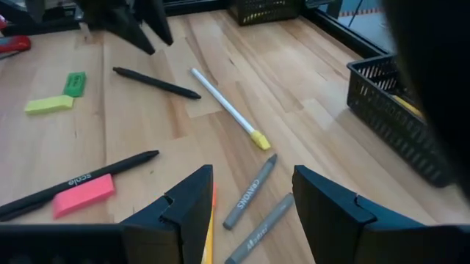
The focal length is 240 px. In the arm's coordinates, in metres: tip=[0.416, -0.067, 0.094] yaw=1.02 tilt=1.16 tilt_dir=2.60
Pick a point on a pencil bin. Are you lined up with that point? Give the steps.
Pencil bin: pixel (395, 123)
Where the gripper would land if lowered straight down: (248, 251)
Gap right in the image: about 0.145 m
Gap up in the image: about 0.108 m
Image right, in the arm's axes = (cos(yaw), sin(yaw)) = (cos(1.02), sin(1.02)) = (0.523, 0.852)
Image up, in the arm's axes = (-sin(yaw), cos(yaw)) = (-0.852, 0.523)
Move = gap right * image right + gap up * image up = 0.145 * (0.523, 0.852) + 0.108 * (-0.852, 0.523) = (-0.016, 0.180) m
New position = tip + move = (0.416, -0.067) + (-0.016, 0.180) = (0.400, 0.113) m
Length of the move = sqrt((-0.016)^2 + 0.180^2) = 0.181 m
Lined up (within 0.02 m)? 0.181 >= 0.02, so no
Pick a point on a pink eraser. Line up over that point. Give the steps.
Pink eraser: pixel (90, 193)
Where the gripper would land if lowered straight down: (248, 251)
Gap right in the image: about -0.135 m
Gap up in the image: about 0.045 m
Image right, in the arm's axes = (cos(yaw), sin(yaw)) = (cos(1.02), sin(1.02)) = (0.523, 0.852)
Image up, in the arm's axes = (-sin(yaw), cos(yaw)) = (-0.852, 0.523)
Move = gap right * image right + gap up * image up = -0.135 * (0.523, 0.852) + 0.045 * (-0.852, 0.523) = (-0.109, -0.091) m
New position = tip + move = (0.416, -0.067) + (-0.109, -0.091) = (0.307, -0.158) m
Length of the move = sqrt((-0.109)^2 + (-0.091)^2) = 0.142 m
Lined up before moving (within 0.02 m)? 0.142 >= 0.02, so no
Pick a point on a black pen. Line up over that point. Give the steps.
Black pen: pixel (123, 72)
Where the gripper would land if lowered straight down: (248, 251)
Gap right in the image: about -0.169 m
Gap up in the image: about 0.234 m
Image right, in the arm's axes = (cos(yaw), sin(yaw)) = (cos(1.02), sin(1.02)) = (0.523, 0.852)
Image up, in the arm's axes = (-sin(yaw), cos(yaw)) = (-0.852, 0.523)
Move = gap right * image right + gap up * image up = -0.169 * (0.523, 0.852) + 0.234 * (-0.852, 0.523) = (-0.288, -0.022) m
New position = tip + move = (0.416, -0.067) + (-0.288, -0.022) = (0.128, -0.089) m
Length of the move = sqrt((-0.288)^2 + (-0.022)^2) = 0.289 m
Lined up before moving (within 0.02 m)? 0.289 >= 0.02, so no
